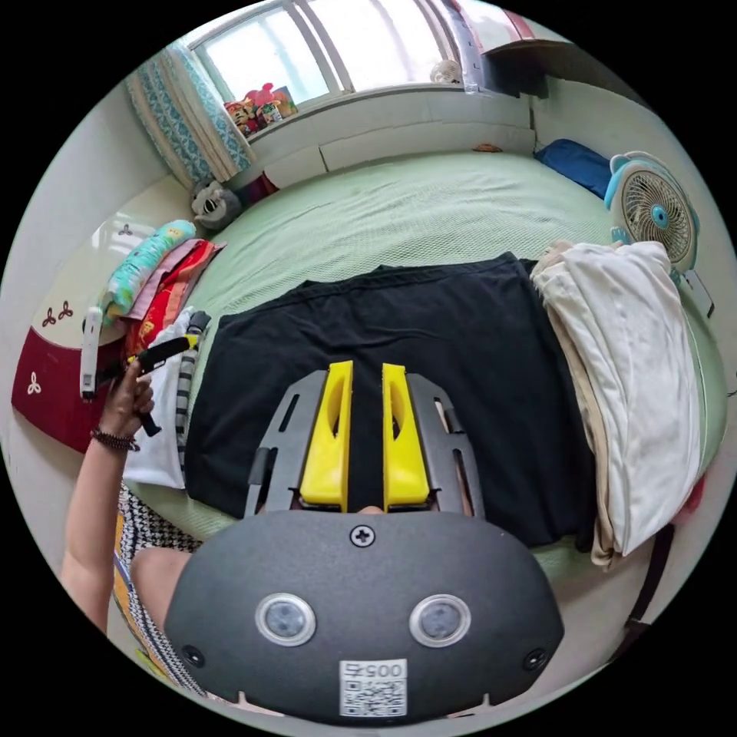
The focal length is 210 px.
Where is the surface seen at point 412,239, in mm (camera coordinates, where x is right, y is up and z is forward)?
(72, 229, 322)

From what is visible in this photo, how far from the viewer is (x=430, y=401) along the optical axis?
9.0 cm

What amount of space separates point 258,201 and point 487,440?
4.773ft

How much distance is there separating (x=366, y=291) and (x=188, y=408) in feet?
1.17

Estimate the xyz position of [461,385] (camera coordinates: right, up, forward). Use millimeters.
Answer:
(91, -11, 202)

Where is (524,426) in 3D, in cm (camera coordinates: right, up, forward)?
(14.3, -4.9, 16.5)

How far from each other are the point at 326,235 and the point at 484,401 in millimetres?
448

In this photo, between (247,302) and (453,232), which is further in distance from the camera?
(247,302)

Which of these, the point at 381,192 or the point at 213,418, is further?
the point at 381,192

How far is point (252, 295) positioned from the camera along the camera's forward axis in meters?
0.37

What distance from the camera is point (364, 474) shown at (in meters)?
0.19

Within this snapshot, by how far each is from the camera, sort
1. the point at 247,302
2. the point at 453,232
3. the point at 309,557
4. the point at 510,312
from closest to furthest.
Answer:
the point at 309,557
the point at 510,312
the point at 453,232
the point at 247,302

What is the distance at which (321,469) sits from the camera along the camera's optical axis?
0.07m

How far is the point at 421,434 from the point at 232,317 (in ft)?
1.36

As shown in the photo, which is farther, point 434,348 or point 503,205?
point 503,205

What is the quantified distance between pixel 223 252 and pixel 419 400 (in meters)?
0.91

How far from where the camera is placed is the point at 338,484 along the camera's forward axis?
0.06 metres

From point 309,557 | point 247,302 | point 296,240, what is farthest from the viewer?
point 296,240

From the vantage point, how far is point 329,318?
0.934ft

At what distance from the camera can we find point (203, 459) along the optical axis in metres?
0.24

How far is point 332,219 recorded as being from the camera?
45.7cm

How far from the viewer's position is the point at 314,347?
27.4 cm

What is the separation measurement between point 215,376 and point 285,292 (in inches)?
7.29
